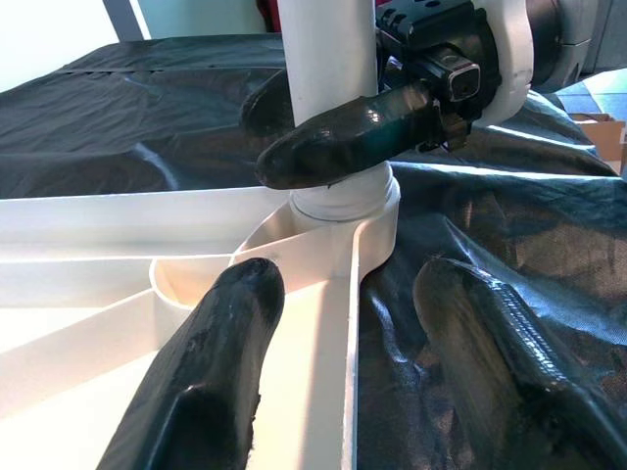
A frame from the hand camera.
1. Estimate the camera's range to the spot at pixel x=433, y=433. (Unit: mm) Tell me briefly.
Looking through the camera, the spot at pixel x=433, y=433 is about 122 millimeters away.
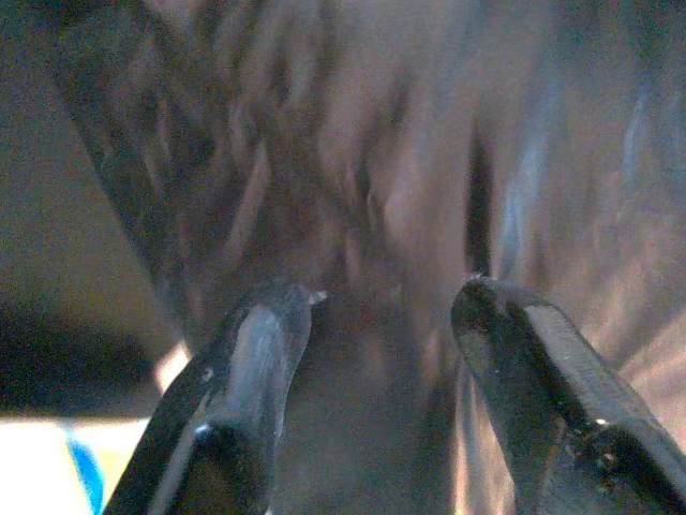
2. Estimate the camera's range to the spot at pixel x=533, y=352. (Unit: mm) Tell me briefly.
Looking through the camera, the spot at pixel x=533, y=352 is about 69 millimeters away.
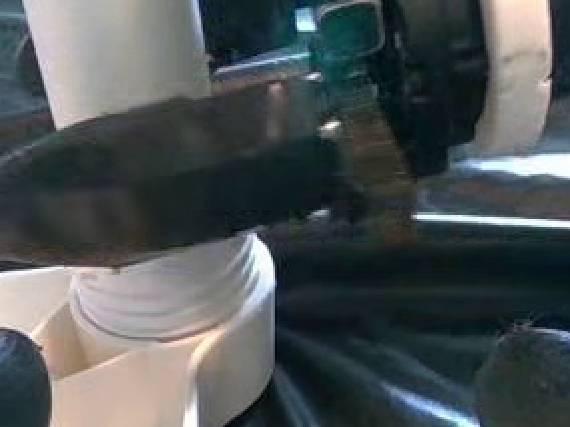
3. Estimate the camera's range to the spot at pixel x=552, y=417. (Unit: mm) Tell me briefly.
Looking through the camera, the spot at pixel x=552, y=417 is about 88 millimeters away.
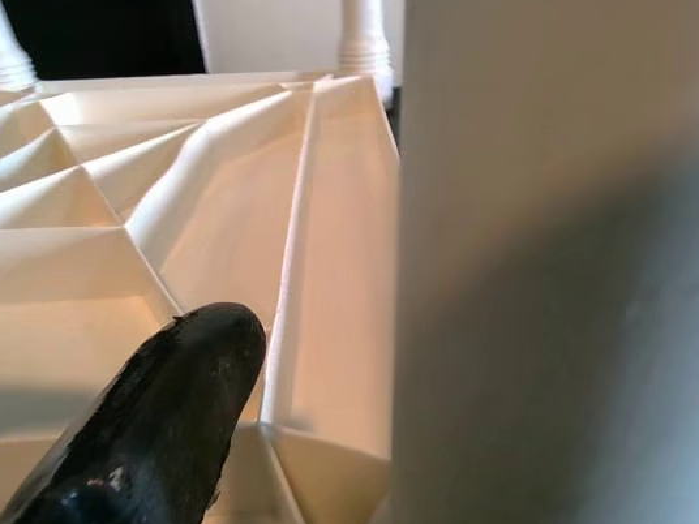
4. Estimate the camera's range to the spot at pixel x=196, y=462. (Unit: mm) Tell me briefly.
Looking through the camera, the spot at pixel x=196, y=462 is about 70 millimeters away.
